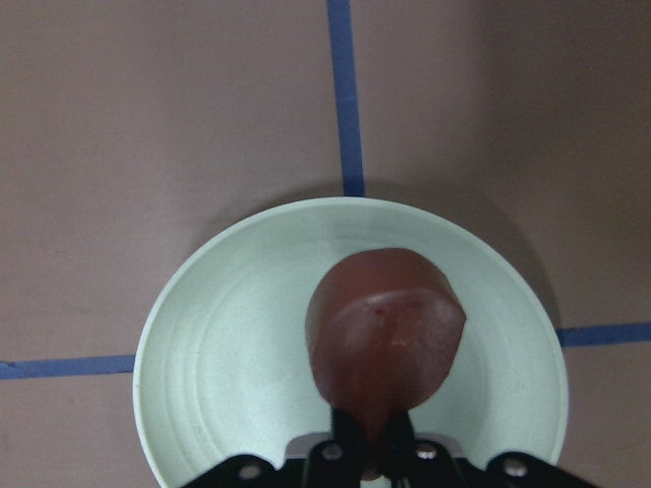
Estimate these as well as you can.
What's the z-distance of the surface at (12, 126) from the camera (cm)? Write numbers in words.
Twenty-three centimetres.
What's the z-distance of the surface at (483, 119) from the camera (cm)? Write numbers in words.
Twenty-one centimetres.
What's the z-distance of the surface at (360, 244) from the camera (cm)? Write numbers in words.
Twenty-two centimetres.
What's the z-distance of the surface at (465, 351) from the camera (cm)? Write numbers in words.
Twenty-three centimetres.
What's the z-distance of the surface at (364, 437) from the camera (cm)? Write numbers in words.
Thirteen centimetres.
